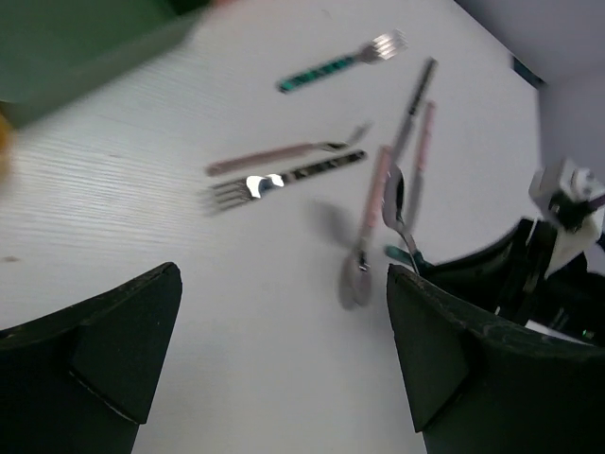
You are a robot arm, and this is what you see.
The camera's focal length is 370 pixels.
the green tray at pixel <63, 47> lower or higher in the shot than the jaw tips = higher
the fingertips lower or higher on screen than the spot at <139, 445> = higher
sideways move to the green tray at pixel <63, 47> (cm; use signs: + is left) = 17.0
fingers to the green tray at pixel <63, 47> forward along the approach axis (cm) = 19.7
